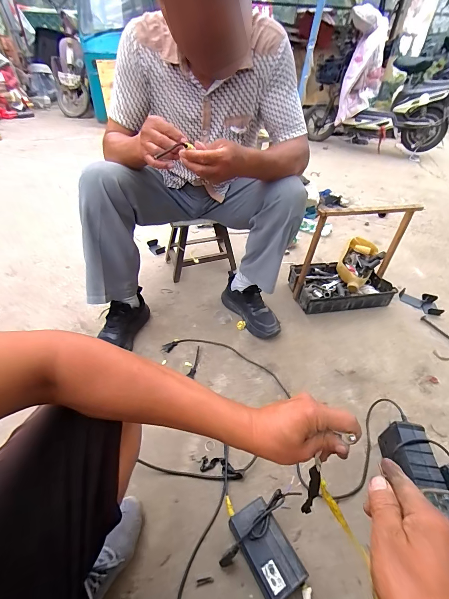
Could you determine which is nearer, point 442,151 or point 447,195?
point 447,195

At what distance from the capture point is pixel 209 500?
624 millimetres

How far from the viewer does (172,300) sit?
3.453ft

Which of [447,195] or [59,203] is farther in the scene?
[447,195]

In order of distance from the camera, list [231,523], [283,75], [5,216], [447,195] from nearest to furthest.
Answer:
[231,523]
[283,75]
[5,216]
[447,195]

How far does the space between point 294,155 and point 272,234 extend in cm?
18.4

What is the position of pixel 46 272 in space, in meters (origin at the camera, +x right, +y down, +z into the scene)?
(-0.666, -0.100, 1.101)

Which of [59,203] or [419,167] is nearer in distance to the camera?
[59,203]

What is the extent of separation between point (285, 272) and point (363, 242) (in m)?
0.310

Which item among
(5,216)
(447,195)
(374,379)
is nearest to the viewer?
(374,379)

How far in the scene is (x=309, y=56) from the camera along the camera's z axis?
1209 millimetres

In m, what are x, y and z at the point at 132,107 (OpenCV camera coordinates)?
(-0.220, -0.459, 0.704)

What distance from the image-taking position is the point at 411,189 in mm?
1752

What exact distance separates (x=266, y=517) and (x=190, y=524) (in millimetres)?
157

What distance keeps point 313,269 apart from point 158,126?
75.7cm

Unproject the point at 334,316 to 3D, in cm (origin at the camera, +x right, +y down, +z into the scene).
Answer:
(38.4, 5.8, 102.5)

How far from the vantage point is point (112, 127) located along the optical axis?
29.07 inches

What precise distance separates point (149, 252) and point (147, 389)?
1.007m

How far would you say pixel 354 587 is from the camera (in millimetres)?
530

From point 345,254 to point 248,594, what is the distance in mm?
1009

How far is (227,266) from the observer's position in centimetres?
116.9

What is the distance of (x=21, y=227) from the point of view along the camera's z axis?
1.389m

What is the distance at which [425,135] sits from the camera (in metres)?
2.012
